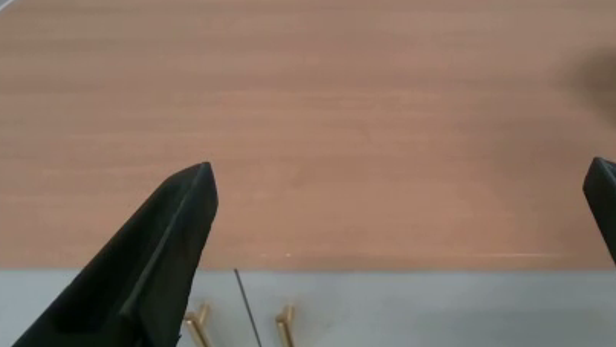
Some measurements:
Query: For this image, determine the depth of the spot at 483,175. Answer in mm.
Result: Roughly 442 mm from the viewpoint.
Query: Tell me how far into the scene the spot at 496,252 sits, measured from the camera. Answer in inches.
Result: I'd say 14.7 in.
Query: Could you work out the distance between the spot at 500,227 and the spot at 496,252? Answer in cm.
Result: roughly 3.0 cm
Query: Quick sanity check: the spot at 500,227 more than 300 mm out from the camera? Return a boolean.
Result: True
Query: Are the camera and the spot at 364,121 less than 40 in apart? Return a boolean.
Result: True
